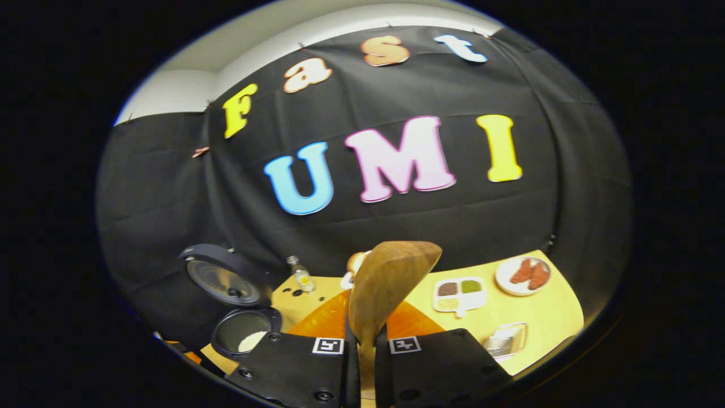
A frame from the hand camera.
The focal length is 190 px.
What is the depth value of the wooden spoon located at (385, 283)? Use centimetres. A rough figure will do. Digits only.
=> 7
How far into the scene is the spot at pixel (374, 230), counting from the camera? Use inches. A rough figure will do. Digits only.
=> 29
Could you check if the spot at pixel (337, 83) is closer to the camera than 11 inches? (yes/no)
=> No
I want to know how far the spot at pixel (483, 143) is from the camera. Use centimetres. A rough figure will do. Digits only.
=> 56
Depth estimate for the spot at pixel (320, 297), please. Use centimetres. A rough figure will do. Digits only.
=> 63
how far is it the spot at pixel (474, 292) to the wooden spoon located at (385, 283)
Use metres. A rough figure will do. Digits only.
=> 0.55
